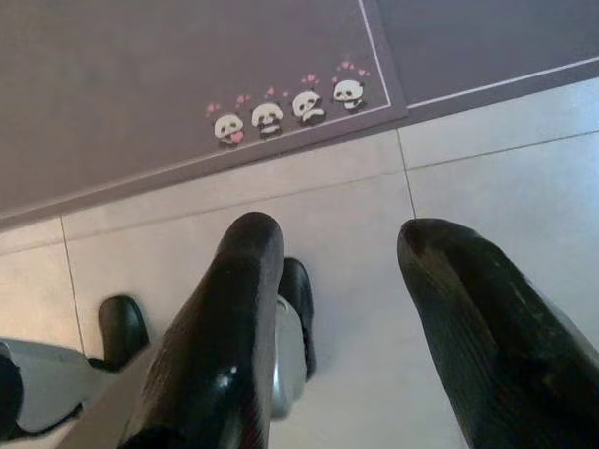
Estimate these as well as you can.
Operator: What's the 3D distance the point at (410, 113) to the point at (145, 203)?
a: 441 mm
b: 850 mm
Robot: a
Operator: I'd like the distance from the camera to the point at (145, 203).
a: 648 mm
b: 1863 mm
c: 1098 mm
Robot: a
Operator: Given 400 mm, is the point at (484, 103) nearer the camera than that?
a: Yes
b: No
Robot: b
Operator: Which one's further back, the point at (60, 313) or the point at (0, 429)?
a: the point at (0, 429)
b: the point at (60, 313)
Robot: b
Operator: Tell me how far into the scene the point at (410, 113) sits, measured from the camera.
a: 317 mm
b: 604 mm
c: 166 mm
Robot: b
Operator: Roughly how far is the point at (0, 429) from the point at (60, 313) in the actual scene?
a: 204 mm
b: 344 mm
c: 974 mm
d: 579 mm
Robot: b
